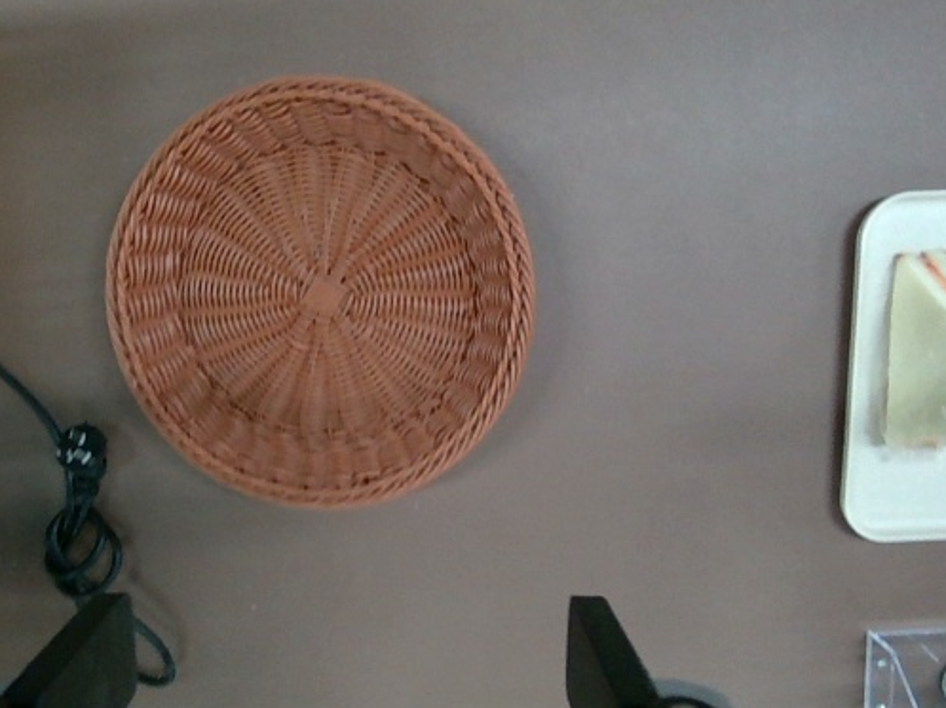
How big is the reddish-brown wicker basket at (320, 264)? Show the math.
Actual span ≈ 29.0 cm
Edge pixels: (320, 78), (320, 505)
Span in pixels = 505 − 78 = 427 px
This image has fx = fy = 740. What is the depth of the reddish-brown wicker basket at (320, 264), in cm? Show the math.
Depth = focal length × actual span ÷ span in pixels = 740 × 29.0 ÷ 427 = 50.3 cm
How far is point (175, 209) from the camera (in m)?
0.52
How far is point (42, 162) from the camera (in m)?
0.54
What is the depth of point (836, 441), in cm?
56.4
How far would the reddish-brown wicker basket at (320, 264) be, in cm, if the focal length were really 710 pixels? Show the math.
Depth = focal length × actual span ÷ span in pixels = 710 × 29.0 ÷ 427 = 48.2 cm
